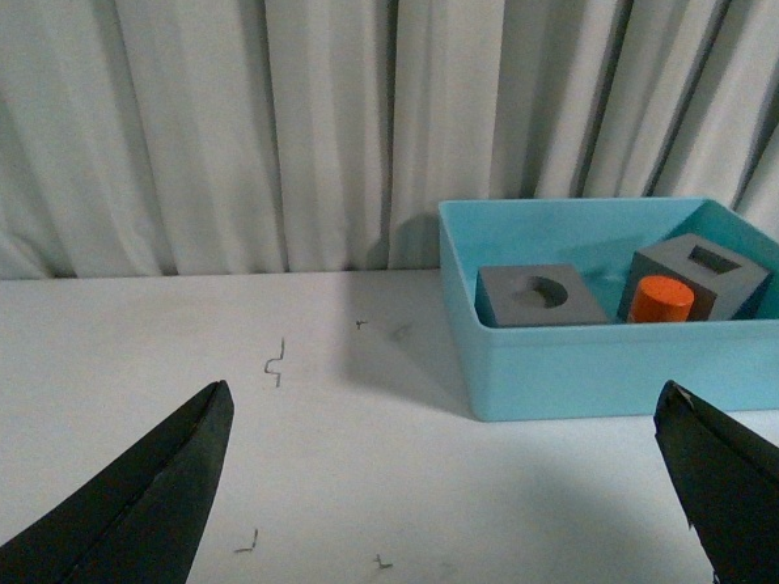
end effector advance needed to reach the box at x=596, y=368: 23 centimeters
the box at x=596, y=368 side-to-side offset relative to the gripper: 15 centimeters right
